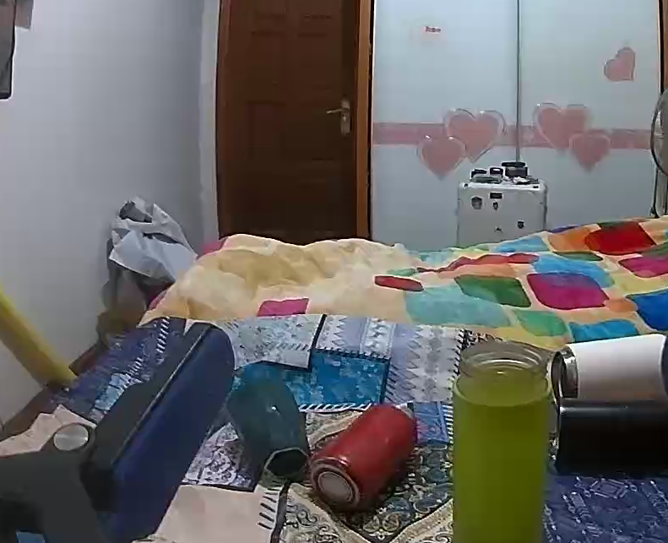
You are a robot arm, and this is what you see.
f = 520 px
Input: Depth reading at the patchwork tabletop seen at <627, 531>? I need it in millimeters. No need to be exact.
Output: 332mm.
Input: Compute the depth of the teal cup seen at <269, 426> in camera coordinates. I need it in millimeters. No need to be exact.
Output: I'd say 475mm.
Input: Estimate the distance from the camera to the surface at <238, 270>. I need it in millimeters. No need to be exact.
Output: 1062mm from the camera.
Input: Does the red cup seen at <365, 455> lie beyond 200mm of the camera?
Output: yes
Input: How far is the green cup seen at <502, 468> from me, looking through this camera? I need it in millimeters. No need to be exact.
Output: I'd estimate 289mm.
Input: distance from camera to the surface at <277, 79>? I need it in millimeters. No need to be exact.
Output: The depth is 2884mm.
